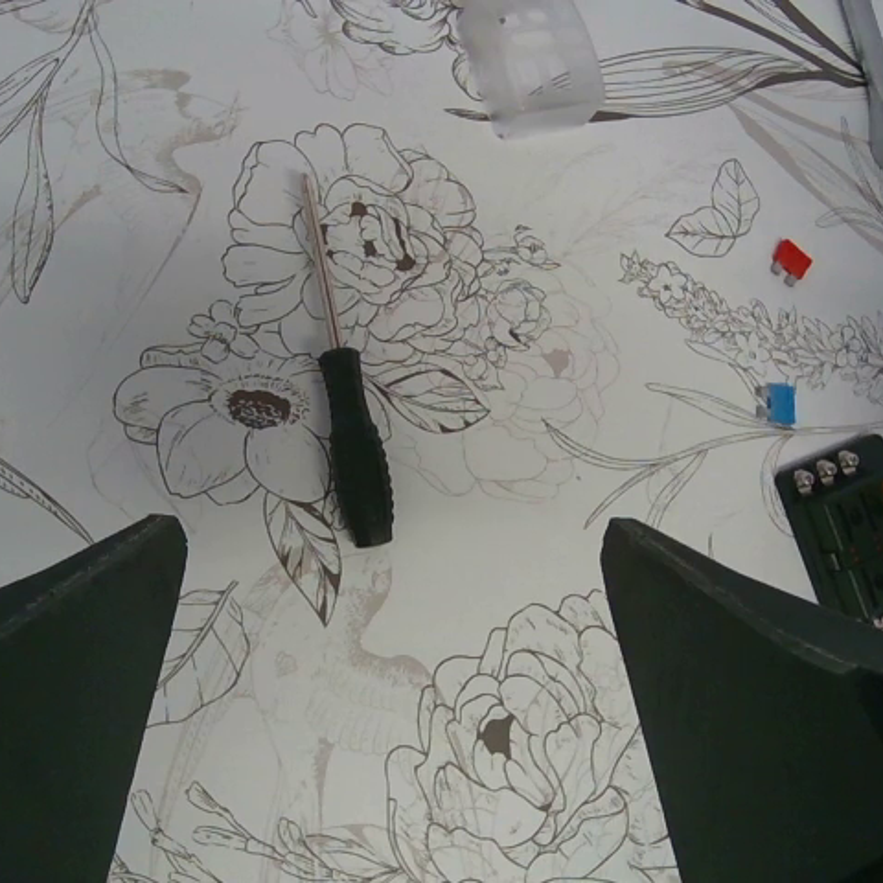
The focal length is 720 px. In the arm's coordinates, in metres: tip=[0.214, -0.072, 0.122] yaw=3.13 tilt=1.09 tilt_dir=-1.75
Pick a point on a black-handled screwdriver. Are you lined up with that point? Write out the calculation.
Black-handled screwdriver: pixel (359, 470)
Where the gripper would land if lowered straight down: (284, 550)
Error right in the picture ≈ 0.025 m
Error up in the picture ≈ 0.029 m
Picture right, in the arm's axes = (cos(yaw), sin(yaw)) = (cos(3.13), sin(3.13)) = (-1.000, 0.012)
Picture up, in the arm's axes = (-sin(yaw), cos(yaw)) = (-0.012, -1.000)
Move = error right · picture right + error up · picture up = 0.025 · (-1.000, 0.012) + 0.029 · (-0.012, -1.000) = (-0.025, -0.029) m
Goal = tip + move = (0.214, -0.072) + (-0.025, -0.029) = (0.189, -0.101) m
Distance to move = √((-0.025)² + (-0.029)²) = 0.038 m
Lined up (within 0.02 m)? 0.038 ≥ 0.02, so no
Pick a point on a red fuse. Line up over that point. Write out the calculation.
Red fuse: pixel (793, 262)
Where the gripper would land if lowered straight down: (284, 550)
Error right in the picture ≈ 0.248 m
Error up in the picture ≈ 0.146 m
Picture right, in the arm's axes = (cos(yaw), sin(yaw)) = (cos(3.13), sin(3.13)) = (-1.000, 0.012)
Picture up, in the arm's axes = (-sin(yaw), cos(yaw)) = (-0.012, -1.000)
Move = error right · picture right + error up · picture up = 0.248 · (-1.000, 0.012) + 0.146 · (-0.012, -1.000) = (-0.250, -0.143) m
Goal = tip + move = (0.214, -0.072) + (-0.250, -0.143) = (-0.036, -0.215) m
Distance to move = √((-0.250)² + (-0.143)²) = 0.288 m
Lined up to begin with (within 0.02 m)? 0.288 ≥ 0.02, so no
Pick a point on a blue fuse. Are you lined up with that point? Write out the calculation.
Blue fuse: pixel (777, 396)
Where the gripper would land if lowered straight down: (284, 550)
Error right in the picture ≈ 0.231 m
Error up in the picture ≈ 0.076 m
Picture right, in the arm's axes = (cos(yaw), sin(yaw)) = (cos(3.13), sin(3.13)) = (-1.000, 0.012)
Picture up, in the arm's axes = (-sin(yaw), cos(yaw)) = (-0.012, -1.000)
Move = error right · picture right + error up · picture up = 0.231 · (-1.000, 0.012) + 0.076 · (-0.012, -1.000) = (-0.232, -0.073) m
Goal = tip + move = (0.214, -0.072) + (-0.232, -0.073) = (-0.018, -0.145) m
Distance to move = √((-0.232)² + (-0.073)²) = 0.243 m
Lined up (within 0.02 m)? 0.243 ≥ 0.02, so no
